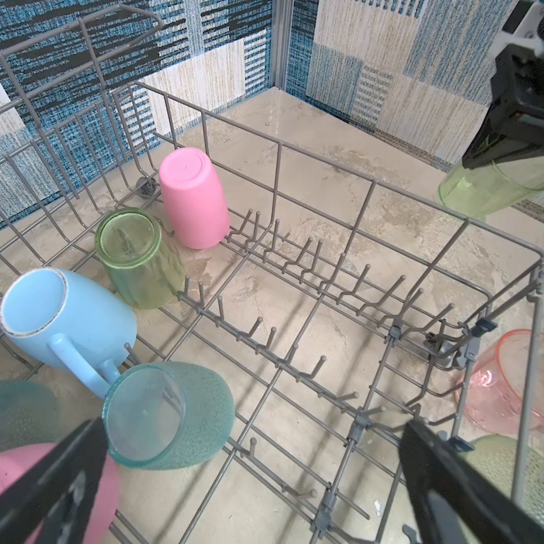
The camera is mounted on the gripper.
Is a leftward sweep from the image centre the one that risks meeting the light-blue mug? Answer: Yes.
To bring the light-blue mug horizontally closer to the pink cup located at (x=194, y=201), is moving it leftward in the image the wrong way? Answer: Yes.
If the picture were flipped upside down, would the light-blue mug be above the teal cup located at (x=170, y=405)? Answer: No.
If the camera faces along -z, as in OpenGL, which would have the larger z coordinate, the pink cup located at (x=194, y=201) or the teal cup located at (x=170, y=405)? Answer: The teal cup.
